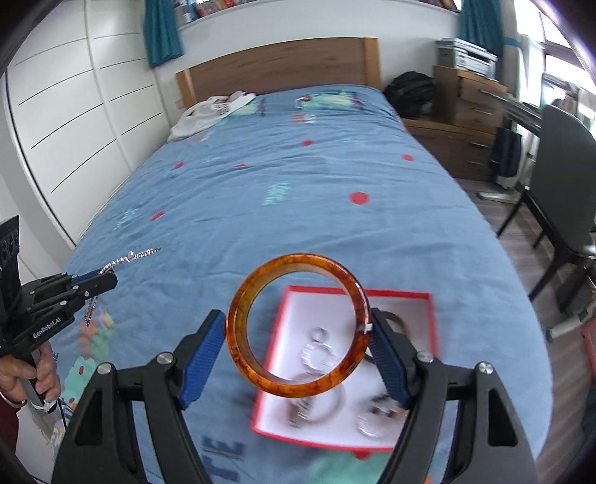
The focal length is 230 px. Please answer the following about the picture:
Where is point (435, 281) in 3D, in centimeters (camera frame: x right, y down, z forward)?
(22.4, 4.9, 31.4)

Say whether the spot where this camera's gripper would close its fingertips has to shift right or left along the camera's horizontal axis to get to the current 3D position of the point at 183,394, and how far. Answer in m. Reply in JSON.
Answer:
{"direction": "left", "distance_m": 0.039}

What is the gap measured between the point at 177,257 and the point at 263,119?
96.1cm

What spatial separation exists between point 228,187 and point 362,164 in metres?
0.385

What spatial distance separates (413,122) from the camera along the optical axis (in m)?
1.152

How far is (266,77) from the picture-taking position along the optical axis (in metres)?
1.300

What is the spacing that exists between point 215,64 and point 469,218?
1857mm

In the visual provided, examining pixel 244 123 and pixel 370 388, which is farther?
pixel 244 123

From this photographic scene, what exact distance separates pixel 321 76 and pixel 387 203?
4.533 ft

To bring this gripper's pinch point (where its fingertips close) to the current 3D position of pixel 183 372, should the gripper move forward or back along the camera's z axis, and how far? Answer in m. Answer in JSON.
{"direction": "back", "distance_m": 0.064}

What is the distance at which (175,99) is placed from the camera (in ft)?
4.847

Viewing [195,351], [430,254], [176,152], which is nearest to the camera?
[195,351]

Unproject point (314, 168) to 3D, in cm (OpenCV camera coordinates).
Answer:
(5.5, -23.4, 61.4)

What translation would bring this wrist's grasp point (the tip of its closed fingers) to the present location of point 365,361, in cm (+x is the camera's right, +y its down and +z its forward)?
(9.1, 10.7, 13.2)

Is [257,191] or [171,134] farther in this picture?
[171,134]

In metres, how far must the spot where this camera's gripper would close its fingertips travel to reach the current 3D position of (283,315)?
0.173

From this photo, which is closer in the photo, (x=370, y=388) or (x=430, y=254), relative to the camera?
(x=370, y=388)

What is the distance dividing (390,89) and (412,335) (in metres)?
1.626

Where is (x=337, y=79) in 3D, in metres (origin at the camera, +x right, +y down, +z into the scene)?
(0.302, -1.216, 1.262)

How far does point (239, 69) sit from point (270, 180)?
1368mm

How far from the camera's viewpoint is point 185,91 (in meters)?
1.365

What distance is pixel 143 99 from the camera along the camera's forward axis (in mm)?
1233

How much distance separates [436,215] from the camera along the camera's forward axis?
1.374ft

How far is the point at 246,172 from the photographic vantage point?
2.143ft

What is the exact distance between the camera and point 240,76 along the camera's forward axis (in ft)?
4.262

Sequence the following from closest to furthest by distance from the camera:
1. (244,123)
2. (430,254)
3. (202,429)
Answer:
1. (202,429)
2. (430,254)
3. (244,123)

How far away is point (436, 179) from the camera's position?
0.534 meters
